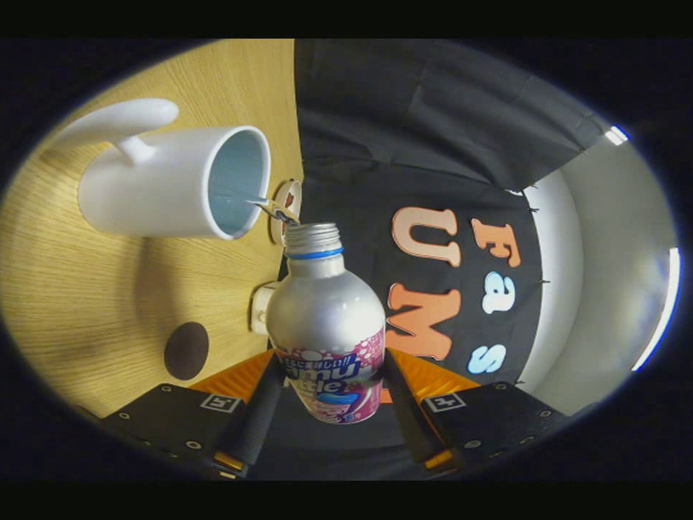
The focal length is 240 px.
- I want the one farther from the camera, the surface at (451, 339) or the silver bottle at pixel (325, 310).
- the surface at (451, 339)
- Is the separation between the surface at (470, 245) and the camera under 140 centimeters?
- yes
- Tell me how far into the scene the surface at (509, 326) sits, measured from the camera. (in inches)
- The camera is 32.0 inches from the surface at (509, 326).
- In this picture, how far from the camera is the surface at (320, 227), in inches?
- Depth: 4.3 inches.
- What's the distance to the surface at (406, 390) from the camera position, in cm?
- It's roughly 9.2 centimeters from the lens.
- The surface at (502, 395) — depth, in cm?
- Estimated at 6.6 centimeters.
